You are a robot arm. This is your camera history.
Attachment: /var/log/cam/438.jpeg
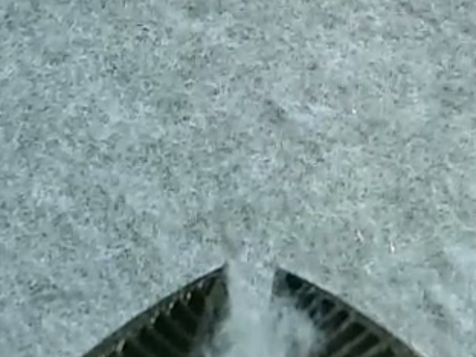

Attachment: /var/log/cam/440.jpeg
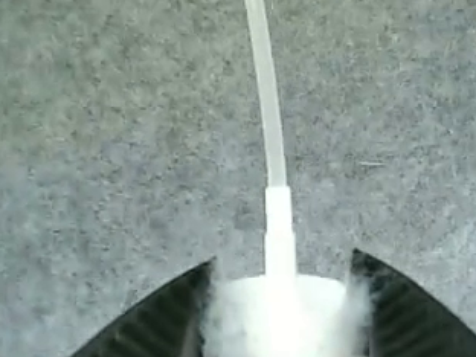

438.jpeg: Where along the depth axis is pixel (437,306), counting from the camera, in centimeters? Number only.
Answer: 17.0
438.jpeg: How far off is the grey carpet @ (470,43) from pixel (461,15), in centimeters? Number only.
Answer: 1.0
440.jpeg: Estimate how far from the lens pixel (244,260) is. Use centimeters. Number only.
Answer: 20.0
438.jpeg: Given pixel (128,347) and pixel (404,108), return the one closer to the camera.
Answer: pixel (128,347)
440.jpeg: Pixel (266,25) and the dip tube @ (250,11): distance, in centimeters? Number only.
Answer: 0.6
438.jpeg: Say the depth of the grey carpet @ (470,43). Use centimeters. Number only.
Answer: 19.9
